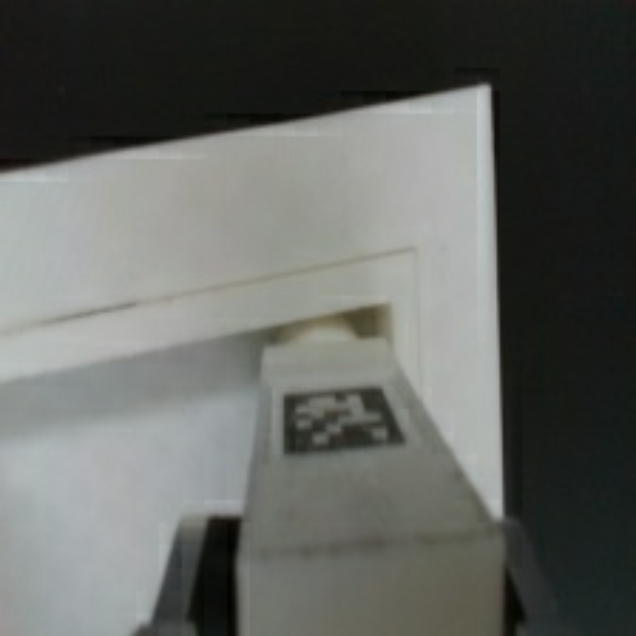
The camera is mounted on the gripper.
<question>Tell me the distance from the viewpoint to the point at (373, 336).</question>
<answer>Maybe 12.2 centimetres.</answer>
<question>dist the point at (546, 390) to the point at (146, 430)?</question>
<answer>It's about 13.0 centimetres.</answer>
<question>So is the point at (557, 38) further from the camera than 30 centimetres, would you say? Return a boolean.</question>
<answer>False</answer>
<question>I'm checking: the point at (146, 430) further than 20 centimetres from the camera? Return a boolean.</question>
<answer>False</answer>
